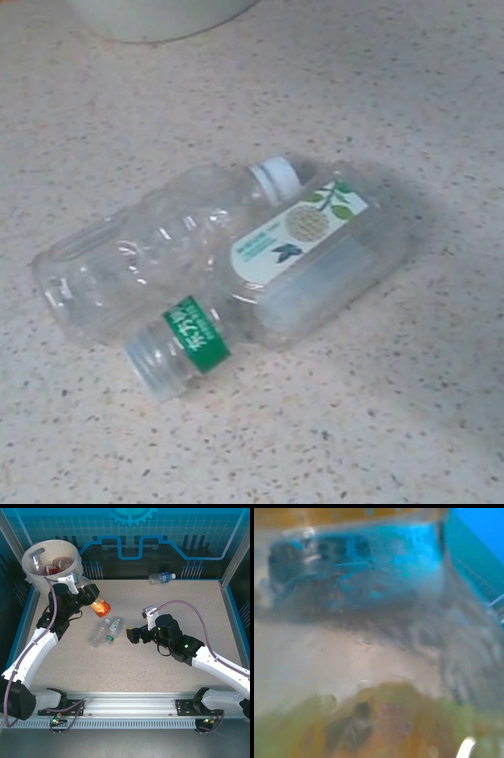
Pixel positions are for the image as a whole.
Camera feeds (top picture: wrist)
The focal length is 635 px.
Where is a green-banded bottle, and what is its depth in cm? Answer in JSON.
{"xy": [327, 273], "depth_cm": 33.0}
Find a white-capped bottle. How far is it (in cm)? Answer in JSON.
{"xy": [131, 259], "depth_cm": 34.4}
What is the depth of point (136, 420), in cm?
35.0
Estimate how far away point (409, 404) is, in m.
0.323
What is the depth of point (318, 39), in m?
0.512
